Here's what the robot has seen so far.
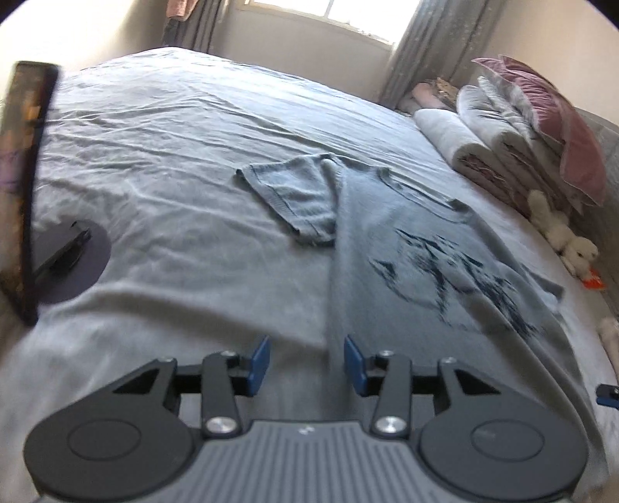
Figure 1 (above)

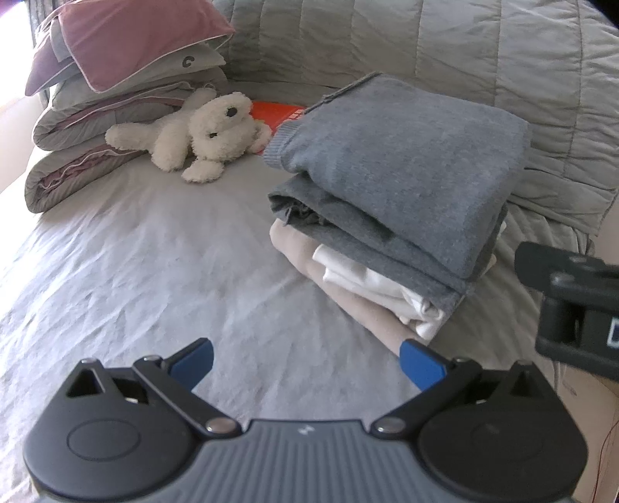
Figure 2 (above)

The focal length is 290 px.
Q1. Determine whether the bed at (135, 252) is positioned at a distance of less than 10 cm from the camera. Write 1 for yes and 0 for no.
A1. 0

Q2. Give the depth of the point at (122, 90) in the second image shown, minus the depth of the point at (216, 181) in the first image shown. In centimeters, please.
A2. 12 cm

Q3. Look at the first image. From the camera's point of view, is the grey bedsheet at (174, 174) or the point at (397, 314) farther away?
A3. The grey bedsheet at (174, 174)

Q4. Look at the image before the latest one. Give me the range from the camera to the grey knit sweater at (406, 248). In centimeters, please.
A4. Approx. 31 cm

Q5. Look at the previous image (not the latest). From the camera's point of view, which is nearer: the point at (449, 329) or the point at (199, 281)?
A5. The point at (199, 281)

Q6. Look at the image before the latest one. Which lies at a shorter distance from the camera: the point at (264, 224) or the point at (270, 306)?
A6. The point at (270, 306)

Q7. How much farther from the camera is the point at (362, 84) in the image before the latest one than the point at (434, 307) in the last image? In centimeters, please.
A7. 179 cm

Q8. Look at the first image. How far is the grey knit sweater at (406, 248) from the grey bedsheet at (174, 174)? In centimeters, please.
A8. Approx. 26 cm

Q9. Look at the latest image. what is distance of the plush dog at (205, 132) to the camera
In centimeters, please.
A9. Approx. 41 cm

